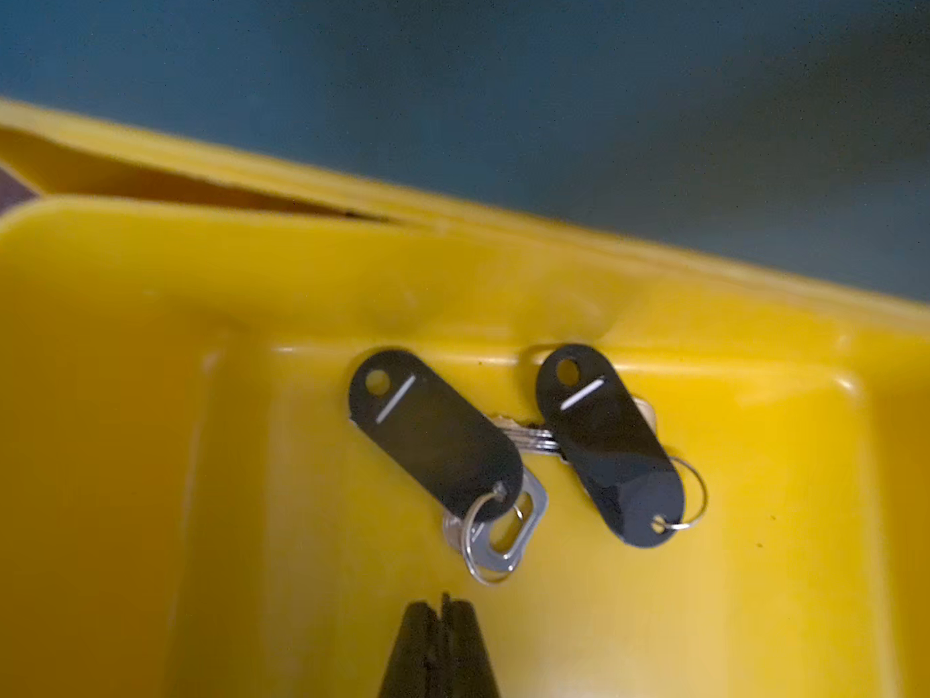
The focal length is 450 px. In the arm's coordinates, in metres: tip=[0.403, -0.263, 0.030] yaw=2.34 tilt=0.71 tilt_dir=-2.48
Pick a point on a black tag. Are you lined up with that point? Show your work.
Black tag: pixel (458, 454)
Spot straight below the gripper: (435, 609)
Error right in the image ≈ 0.005 m
Error up in the image ≈ 0.034 m
Image right, in the arm's axes = (cos(yaw), sin(yaw)) = (cos(2.34), sin(2.34)) = (-0.696, 0.718)
Image up, in the arm's axes = (-sin(yaw), cos(yaw)) = (-0.718, -0.696)
Move = error right × image right + error up × image up = 0.005 × (-0.696, 0.718) + 0.034 × (-0.718, -0.696) = (-0.028, -0.020) m
New position = tip + move = (0.403, -0.263) + (-0.028, -0.020) = (0.375, -0.283) m
Distance to move = √((-0.028)² + (-0.020)²) = 0.034 m
Lined up (within 0.02 m)? 0.034 ≥ 0.02, so no
